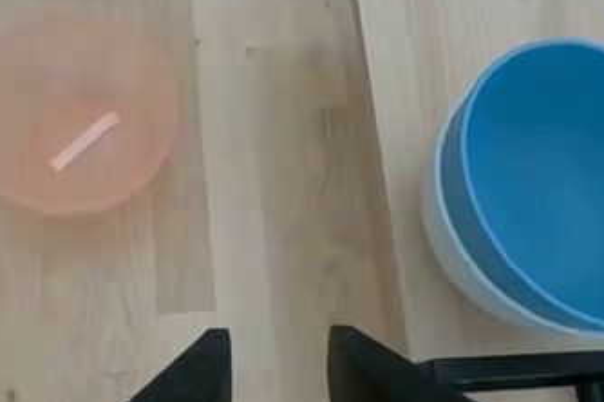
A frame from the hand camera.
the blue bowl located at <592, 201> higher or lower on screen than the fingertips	higher
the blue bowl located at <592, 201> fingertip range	30 cm
